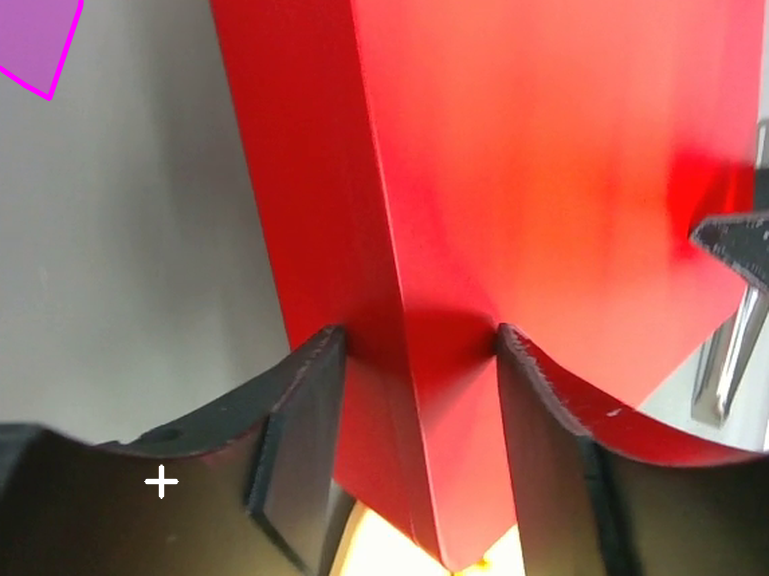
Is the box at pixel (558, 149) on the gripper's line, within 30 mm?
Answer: No.
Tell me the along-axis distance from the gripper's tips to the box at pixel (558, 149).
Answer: 42 mm.
